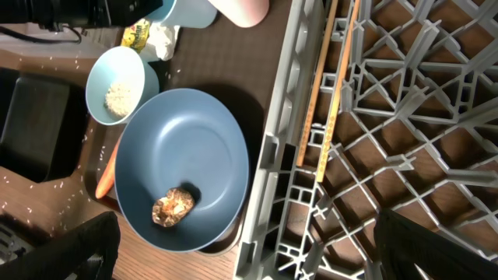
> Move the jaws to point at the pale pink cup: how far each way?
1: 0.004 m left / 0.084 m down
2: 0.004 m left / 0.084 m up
2
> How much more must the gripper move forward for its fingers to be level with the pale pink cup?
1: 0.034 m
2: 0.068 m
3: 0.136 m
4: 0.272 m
4
